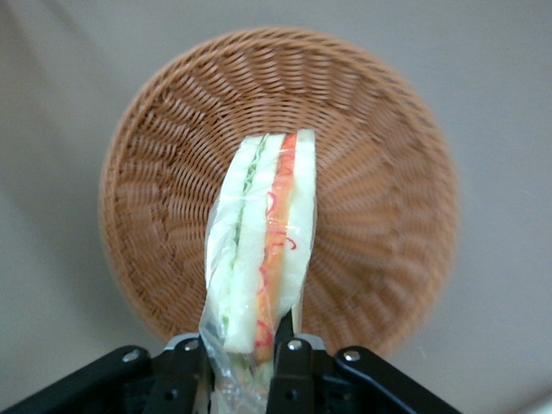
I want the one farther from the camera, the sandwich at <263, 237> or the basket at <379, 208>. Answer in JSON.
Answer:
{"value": "basket"}
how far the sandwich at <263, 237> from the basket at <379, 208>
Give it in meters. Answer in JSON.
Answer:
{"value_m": 0.181}
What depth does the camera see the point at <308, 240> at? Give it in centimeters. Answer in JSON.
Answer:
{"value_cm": 14.5}
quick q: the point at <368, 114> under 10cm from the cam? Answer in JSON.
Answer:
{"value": false}
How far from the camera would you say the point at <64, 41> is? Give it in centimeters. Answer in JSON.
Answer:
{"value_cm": 33.7}
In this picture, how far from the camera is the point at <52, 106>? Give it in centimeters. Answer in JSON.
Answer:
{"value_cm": 34.8}
